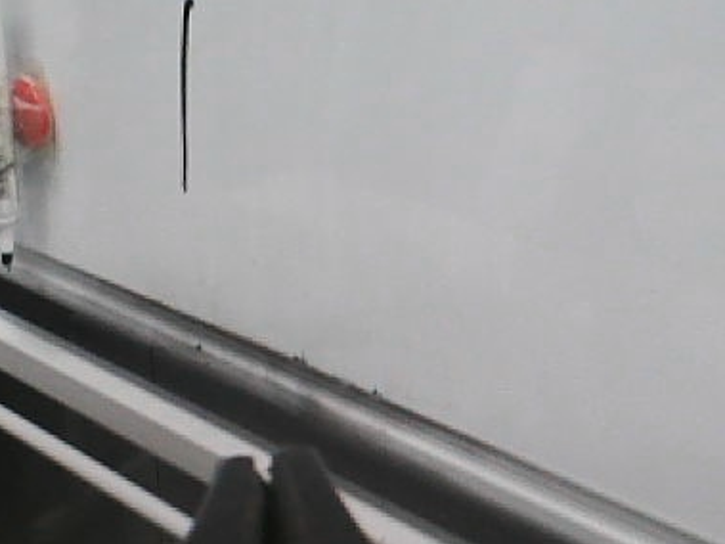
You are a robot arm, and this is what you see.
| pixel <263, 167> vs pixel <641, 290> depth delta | 6.4cm |
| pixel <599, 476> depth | 28.2cm |
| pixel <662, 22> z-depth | 23.0cm |
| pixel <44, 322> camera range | 44.6cm |
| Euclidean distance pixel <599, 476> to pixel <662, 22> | 12.9cm |
